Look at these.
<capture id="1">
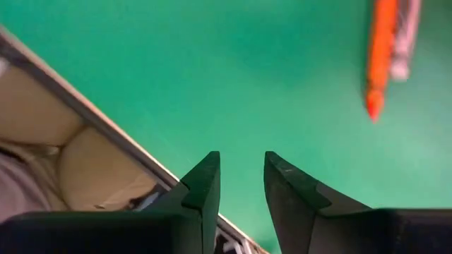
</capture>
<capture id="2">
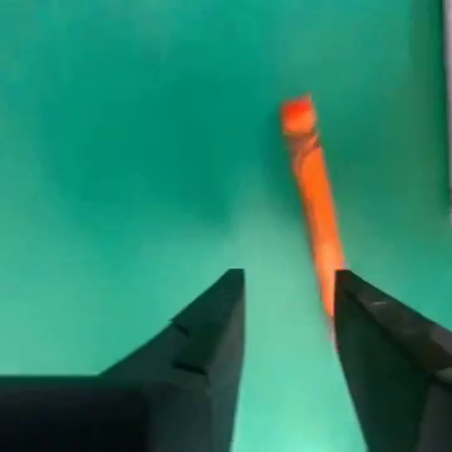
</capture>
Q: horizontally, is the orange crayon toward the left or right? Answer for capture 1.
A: Right
